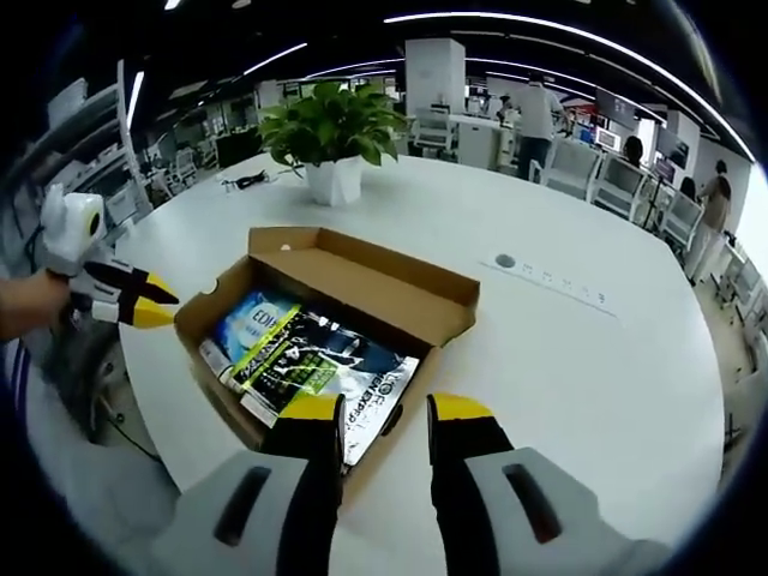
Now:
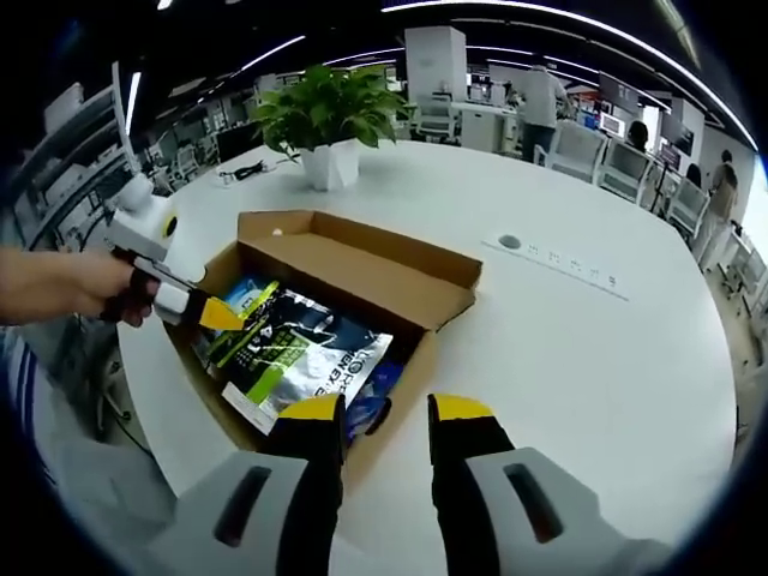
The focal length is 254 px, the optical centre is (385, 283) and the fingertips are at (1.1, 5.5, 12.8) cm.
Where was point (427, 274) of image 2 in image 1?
[429, 292]
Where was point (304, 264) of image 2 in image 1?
[312, 280]
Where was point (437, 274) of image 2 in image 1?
[438, 292]
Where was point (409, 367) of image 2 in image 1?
[416, 380]
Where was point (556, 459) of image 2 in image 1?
[553, 459]
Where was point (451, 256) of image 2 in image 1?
[451, 276]
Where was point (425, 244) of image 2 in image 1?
[426, 263]
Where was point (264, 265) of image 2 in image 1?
[275, 280]
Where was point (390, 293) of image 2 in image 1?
[395, 310]
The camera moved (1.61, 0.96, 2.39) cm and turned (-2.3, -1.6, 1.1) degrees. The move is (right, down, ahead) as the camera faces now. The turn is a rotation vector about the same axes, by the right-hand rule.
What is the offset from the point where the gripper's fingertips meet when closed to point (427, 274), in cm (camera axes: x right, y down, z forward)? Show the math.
Match in image 1: (429, 292)
Lens distortion: small
With the camera's turn undone = (429, 292) rotated by (2.3, 1.6, -1.1) degrees = (436, 281)
Disparity in x = 436 − 427 = 9 px, too small to triangulate
Estimated depth ≈ 34.1 cm
Right of the camera ≈ 5.8 cm
Down from the camera ≈ -1.3 cm
From the fingertips = (right, down, depth) − fingertips = (5.8, -1.3, 34.1) − (1.1, 5.5, 12.8) = (4.7, -6.8, 21.3) cm
If I closed now, would that point be between the fingertips? no
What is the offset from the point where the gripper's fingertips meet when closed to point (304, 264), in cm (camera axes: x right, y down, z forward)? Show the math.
Match in image 1: (312, 280)
Lens distortion: too large to triangulate
Estimated depth ≈ 27.0 cm
Right of the camera ≈ -9.0 cm
Down from the camera ≈ -2.1 cm
From the fingertips = (right, down, depth) − fingertips = (-9.0, -2.1, 27.0) − (1.1, 5.5, 12.8) = (-10.1, -7.6, 14.2) cm
If I closed now, would that point be between the fingertips? no
